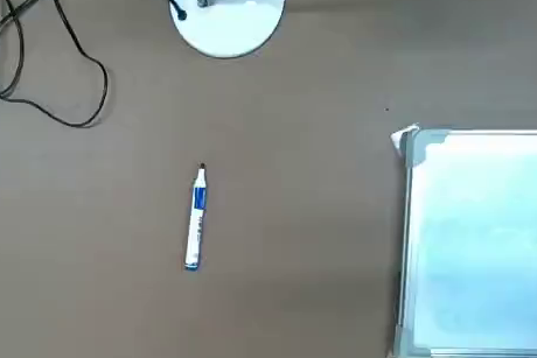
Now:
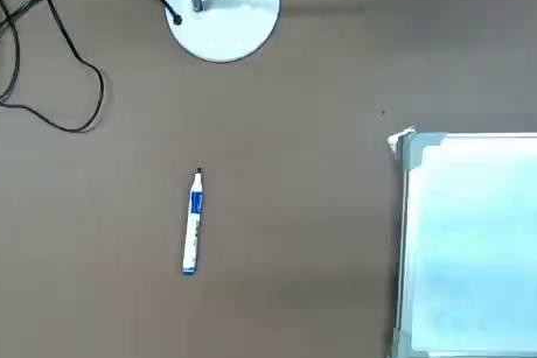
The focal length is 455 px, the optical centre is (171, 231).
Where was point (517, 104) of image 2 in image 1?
[522, 101]
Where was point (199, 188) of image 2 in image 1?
[202, 183]
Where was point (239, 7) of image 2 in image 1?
[244, 2]
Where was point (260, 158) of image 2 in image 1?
[264, 153]
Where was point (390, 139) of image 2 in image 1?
[394, 136]
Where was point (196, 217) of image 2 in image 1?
[200, 213]
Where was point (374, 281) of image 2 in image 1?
[376, 278]
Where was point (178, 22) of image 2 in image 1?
[182, 17]
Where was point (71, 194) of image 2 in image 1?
[75, 189]
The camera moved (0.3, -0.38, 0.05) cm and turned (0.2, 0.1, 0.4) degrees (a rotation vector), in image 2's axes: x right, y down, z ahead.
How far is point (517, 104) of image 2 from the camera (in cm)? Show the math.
Same point in image 1: (522, 101)
Lens distortion: small
With the camera's turn undone = (522, 101) rotated by (-0.2, -0.1, -0.4) degrees = (519, 100)
Shift in y = 100 - 104 = -4 px, too small to triangulate
Depth by eye: about 55.5 cm
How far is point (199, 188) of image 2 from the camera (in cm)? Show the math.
Same point in image 1: (202, 183)
Lens distortion: small
With the camera's turn undone = (202, 183) rotated by (-0.2, -0.1, -0.4) degrees = (201, 184)
Shift in y = 184 - 188 = -4 px, too small to triangulate
Depth by eye: about 57.4 cm
